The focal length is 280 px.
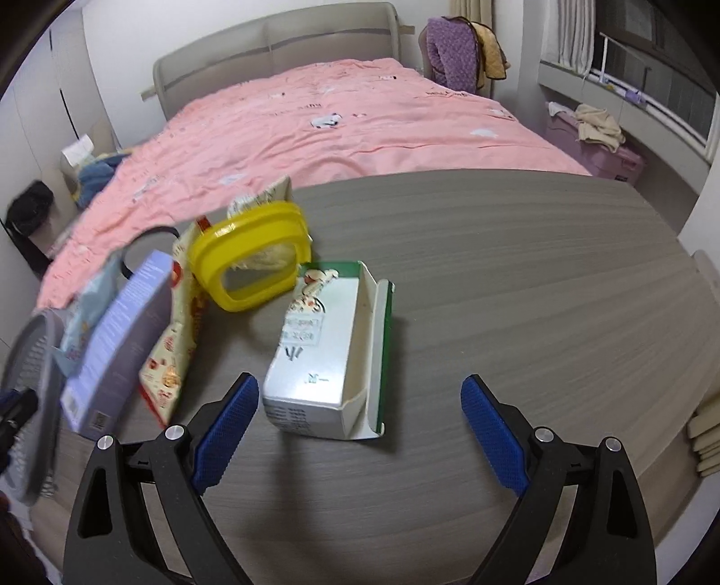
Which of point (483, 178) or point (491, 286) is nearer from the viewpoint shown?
point (491, 286)

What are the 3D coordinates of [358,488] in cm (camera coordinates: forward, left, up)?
(10.6, 0.1, -8.6)

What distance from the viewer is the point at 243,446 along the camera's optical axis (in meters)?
0.12

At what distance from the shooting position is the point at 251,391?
10.7 cm

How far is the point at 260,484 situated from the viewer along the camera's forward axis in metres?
0.11

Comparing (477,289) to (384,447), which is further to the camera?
(477,289)

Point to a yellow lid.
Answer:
(252, 261)

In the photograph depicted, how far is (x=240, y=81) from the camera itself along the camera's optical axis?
1.39m

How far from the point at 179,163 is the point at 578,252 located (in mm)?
934

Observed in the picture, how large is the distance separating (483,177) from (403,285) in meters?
0.17

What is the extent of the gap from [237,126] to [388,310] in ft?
3.08

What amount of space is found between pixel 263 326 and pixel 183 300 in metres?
0.05

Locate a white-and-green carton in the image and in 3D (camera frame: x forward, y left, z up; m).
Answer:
(324, 356), at (0.117, 0.015, -0.023)

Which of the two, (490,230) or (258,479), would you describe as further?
(490,230)

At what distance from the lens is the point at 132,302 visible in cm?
14.3

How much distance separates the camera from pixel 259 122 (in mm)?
705

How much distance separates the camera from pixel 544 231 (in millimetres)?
194

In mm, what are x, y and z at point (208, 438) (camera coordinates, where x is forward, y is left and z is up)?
(68, 47, -42)

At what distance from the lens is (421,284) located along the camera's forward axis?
17.1 cm
